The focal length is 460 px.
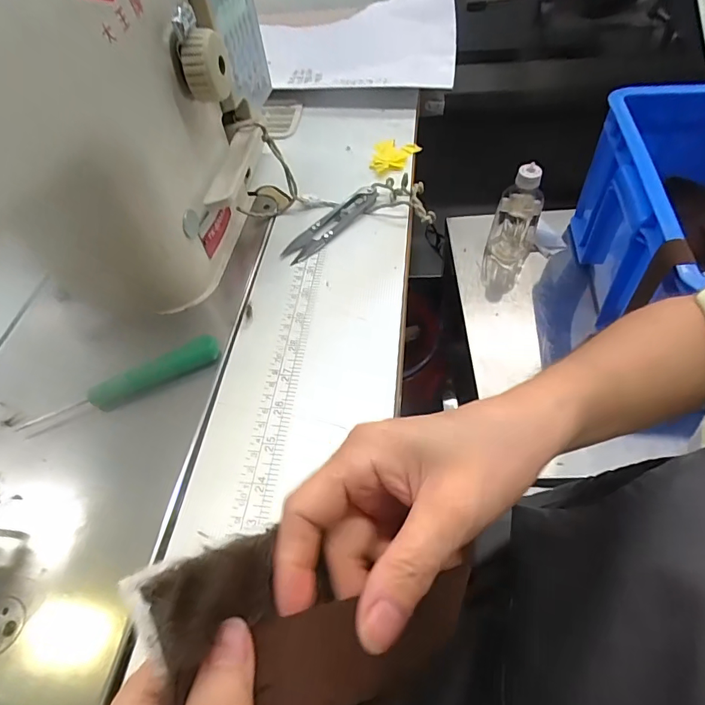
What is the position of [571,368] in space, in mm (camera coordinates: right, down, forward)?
(112, 8, 236)

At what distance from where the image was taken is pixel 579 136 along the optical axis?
4.444ft

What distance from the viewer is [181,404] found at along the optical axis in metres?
0.316

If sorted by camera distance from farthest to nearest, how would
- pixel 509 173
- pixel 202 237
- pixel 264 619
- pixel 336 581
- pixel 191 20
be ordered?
pixel 509 173 > pixel 202 237 > pixel 191 20 > pixel 336 581 > pixel 264 619

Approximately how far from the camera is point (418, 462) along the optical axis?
0.174m

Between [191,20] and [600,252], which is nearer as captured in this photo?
[191,20]

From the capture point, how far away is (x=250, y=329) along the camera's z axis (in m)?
0.343

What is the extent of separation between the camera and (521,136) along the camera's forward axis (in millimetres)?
1363

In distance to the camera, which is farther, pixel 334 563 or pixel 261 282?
pixel 261 282

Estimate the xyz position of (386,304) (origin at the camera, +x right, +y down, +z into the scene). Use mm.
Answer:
(26, -37, 355)

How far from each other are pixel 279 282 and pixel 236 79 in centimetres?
16.8

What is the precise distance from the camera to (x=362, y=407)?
30.3 cm

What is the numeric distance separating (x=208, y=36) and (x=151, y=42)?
3.5cm

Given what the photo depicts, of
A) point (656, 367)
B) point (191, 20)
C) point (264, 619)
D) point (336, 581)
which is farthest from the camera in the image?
point (191, 20)

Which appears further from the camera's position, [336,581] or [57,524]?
[57,524]

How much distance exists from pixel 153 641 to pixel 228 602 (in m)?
0.024

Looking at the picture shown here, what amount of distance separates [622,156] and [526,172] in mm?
111

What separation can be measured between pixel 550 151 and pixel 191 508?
1.500m

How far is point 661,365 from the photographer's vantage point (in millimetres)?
257

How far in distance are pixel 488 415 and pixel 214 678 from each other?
0.423ft

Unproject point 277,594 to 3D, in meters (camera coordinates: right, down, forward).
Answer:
(-0.027, 0.088, 0.168)

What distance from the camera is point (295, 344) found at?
13.08 inches

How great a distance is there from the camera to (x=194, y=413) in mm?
315
